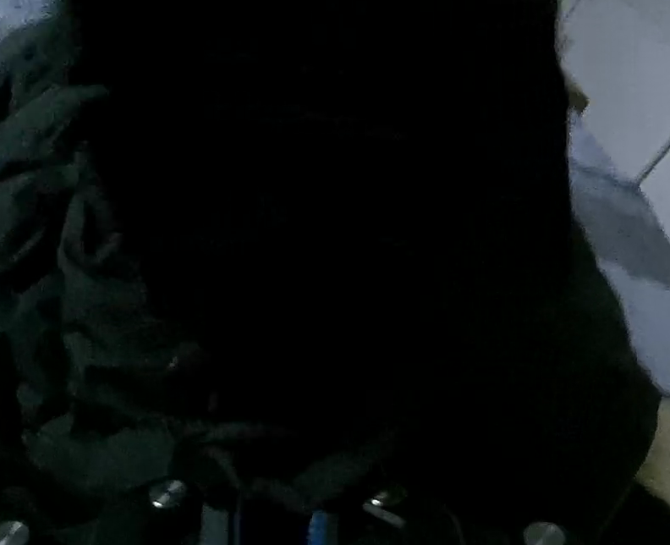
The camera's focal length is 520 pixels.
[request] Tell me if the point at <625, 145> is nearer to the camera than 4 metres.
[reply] yes
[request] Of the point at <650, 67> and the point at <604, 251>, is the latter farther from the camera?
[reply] no
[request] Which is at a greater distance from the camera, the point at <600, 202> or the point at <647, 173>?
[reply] point at <647, 173>
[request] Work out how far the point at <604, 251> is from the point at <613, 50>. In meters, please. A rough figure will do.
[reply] 1.4
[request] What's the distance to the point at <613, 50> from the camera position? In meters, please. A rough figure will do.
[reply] 1.6
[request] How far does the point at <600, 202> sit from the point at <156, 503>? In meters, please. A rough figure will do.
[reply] 0.8
